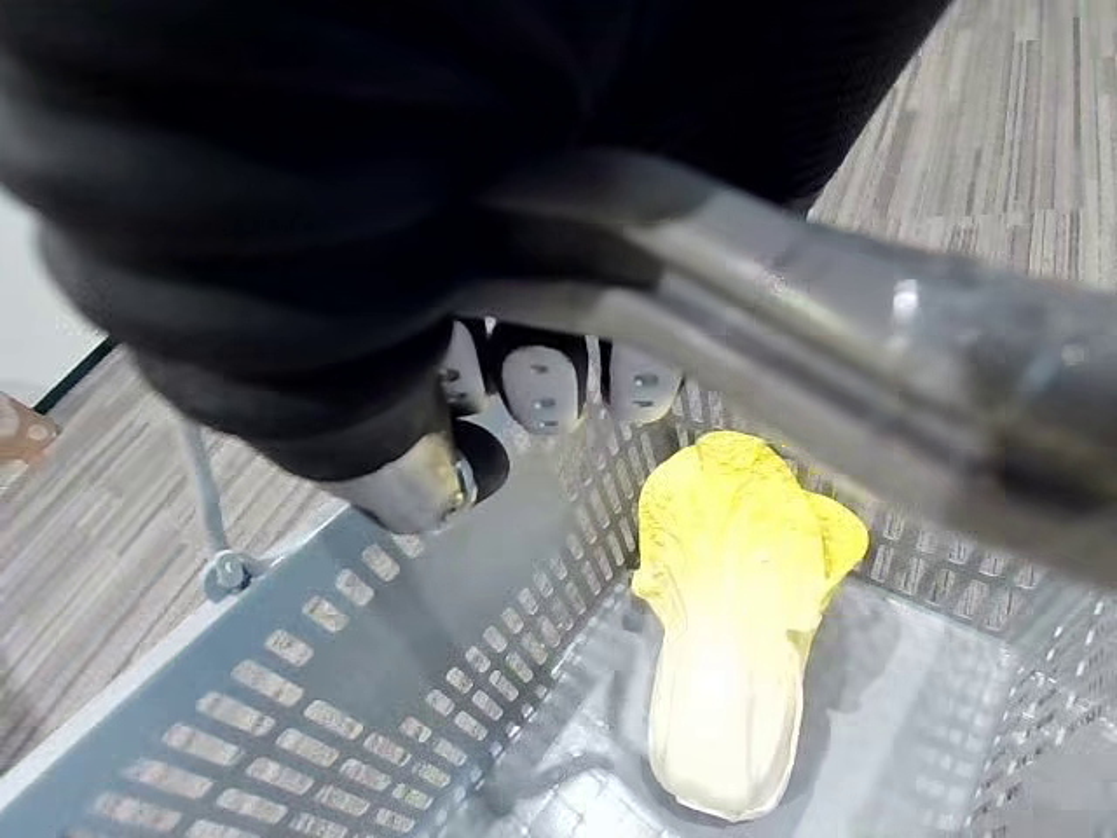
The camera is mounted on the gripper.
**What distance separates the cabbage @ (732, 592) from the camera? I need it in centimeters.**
26.1 centimeters

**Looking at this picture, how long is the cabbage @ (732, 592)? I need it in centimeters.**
17.4 centimeters

